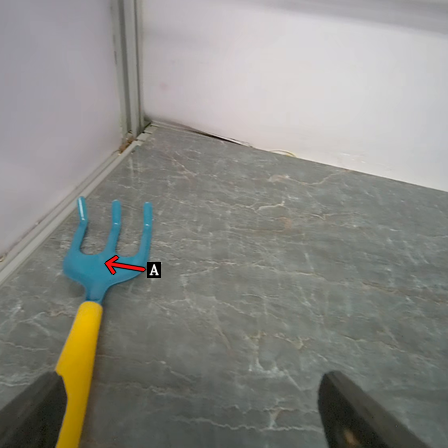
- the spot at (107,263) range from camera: 9.2 in
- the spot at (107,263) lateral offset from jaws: 2.7 in to the left
